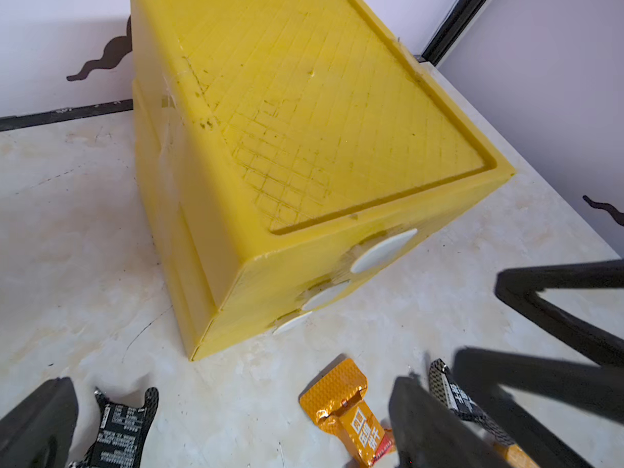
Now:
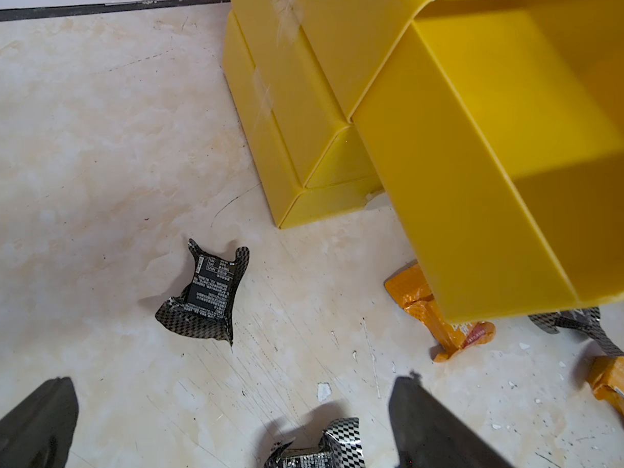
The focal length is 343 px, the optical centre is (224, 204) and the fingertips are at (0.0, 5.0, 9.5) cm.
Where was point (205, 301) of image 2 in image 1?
[110, 461]
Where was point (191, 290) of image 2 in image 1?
[95, 450]
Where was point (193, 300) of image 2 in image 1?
[97, 463]
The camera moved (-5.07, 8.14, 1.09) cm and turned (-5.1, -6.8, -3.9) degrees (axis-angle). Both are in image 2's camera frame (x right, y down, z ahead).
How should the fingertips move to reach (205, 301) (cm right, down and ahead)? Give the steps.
Match in image 1: (110, 461)
Lens distortion: small, but non-square pixels can throw off triangulation
Estimated depth ≈ 27.4 cm
Right of the camera ≈ -1.6 cm
Down from the camera ≈ 7.2 cm
Offset = (right, down, depth) - fingertips = (-1.6, 7.2, 27.4) - (0.0, 5.0, 9.5) = (-1.6, 2.2, 17.9) cm
If I closed now, would that point be between the fingertips? no
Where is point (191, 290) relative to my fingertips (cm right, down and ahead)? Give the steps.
Match in image 1: (95, 450)
Lens distortion: small, but non-square pixels can throw off triangulation
Estimated depth ≈ 27.7 cm
Right of the camera ≈ -2.7 cm
Down from the camera ≈ 6.5 cm
Offset = (right, down, depth) - fingertips = (-2.7, 6.5, 27.7) - (0.0, 5.0, 9.5) = (-2.7, 1.5, 18.2) cm
If I closed now, would that point be between the fingertips? no
